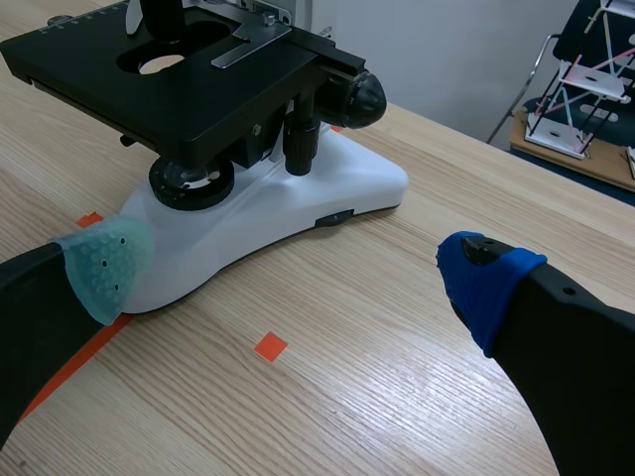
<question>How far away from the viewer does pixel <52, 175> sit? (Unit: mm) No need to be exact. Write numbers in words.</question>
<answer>four hundred seven millimetres</answer>
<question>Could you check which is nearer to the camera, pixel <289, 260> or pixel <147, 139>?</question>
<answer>pixel <147, 139></answer>
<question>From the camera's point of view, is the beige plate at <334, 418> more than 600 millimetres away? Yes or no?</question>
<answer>can't see any beige plate</answer>
